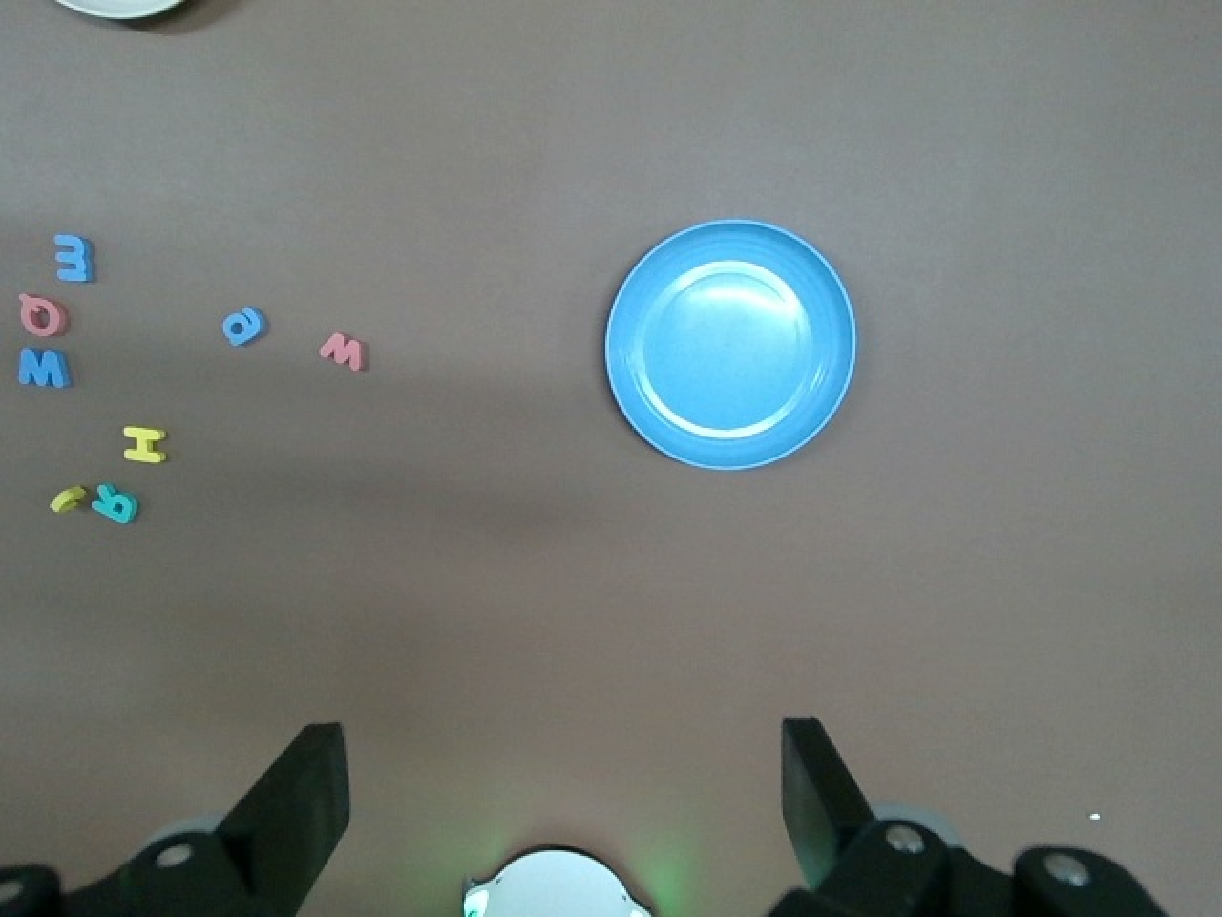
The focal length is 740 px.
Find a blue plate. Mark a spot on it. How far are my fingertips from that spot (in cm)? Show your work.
Where the fingertips would meet: pixel (566, 730), depth ≈ 16.4 cm
Blue plate: pixel (732, 333), depth ≈ 59.6 cm
Forward = object depth - fingertip depth = 59.6 - 16.4 = 43.2 cm
Right of the fingertips ≈ 10.5 cm
Down from the fingertips ≈ -16.3 cm
Distance = sqrt(forward^2 + right^2 + down^2) = sqrt(43.2^2 + 10.5^2 + (-16.3)^2) = 47.4 cm
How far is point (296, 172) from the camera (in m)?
0.585
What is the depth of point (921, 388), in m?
0.604
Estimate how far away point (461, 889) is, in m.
0.736
